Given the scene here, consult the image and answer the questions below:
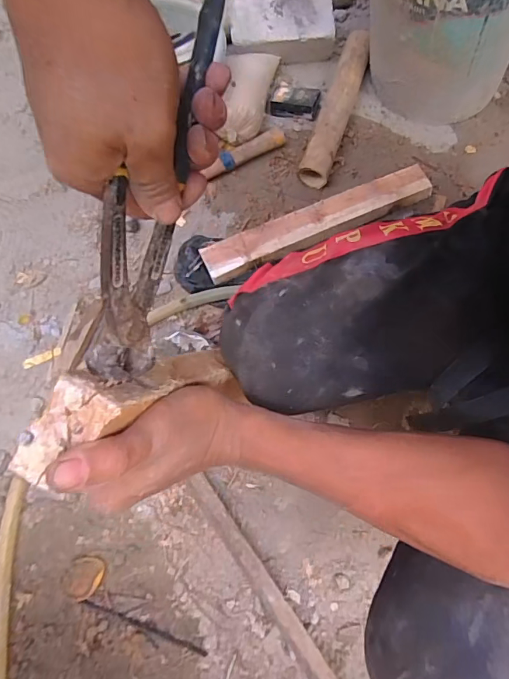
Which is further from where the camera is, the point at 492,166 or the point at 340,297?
the point at 492,166

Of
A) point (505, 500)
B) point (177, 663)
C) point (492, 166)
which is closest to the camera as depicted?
point (505, 500)

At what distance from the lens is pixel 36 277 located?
81.7cm

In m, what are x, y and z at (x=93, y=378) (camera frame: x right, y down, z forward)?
(-0.082, 0.017, 0.270)

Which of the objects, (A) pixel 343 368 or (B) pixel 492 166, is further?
(B) pixel 492 166

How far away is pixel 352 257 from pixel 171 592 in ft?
1.701

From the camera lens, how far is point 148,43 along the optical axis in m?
0.175

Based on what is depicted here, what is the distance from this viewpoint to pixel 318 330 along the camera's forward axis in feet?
1.122

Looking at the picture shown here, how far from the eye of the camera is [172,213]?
24.8 cm

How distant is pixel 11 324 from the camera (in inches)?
31.70

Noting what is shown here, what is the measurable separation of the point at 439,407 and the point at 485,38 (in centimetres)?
55.9

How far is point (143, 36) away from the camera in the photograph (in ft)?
0.568

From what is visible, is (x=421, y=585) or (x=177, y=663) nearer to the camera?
(x=421, y=585)

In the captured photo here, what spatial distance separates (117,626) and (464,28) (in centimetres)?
94.2

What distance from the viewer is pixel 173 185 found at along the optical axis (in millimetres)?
236

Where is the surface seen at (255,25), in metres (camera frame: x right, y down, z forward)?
(0.011, -0.589, 0.760)

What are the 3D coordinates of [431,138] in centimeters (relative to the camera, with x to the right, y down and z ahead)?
(34.4, -38.8, 74.5)

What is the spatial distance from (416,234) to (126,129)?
270 millimetres

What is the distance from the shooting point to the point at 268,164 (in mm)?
804

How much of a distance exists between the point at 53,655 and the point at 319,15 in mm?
1046

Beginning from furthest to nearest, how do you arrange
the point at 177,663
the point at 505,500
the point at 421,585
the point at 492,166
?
the point at 492,166 > the point at 177,663 > the point at 421,585 > the point at 505,500

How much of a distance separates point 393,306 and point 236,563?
450 mm

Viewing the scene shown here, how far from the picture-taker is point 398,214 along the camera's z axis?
0.729m
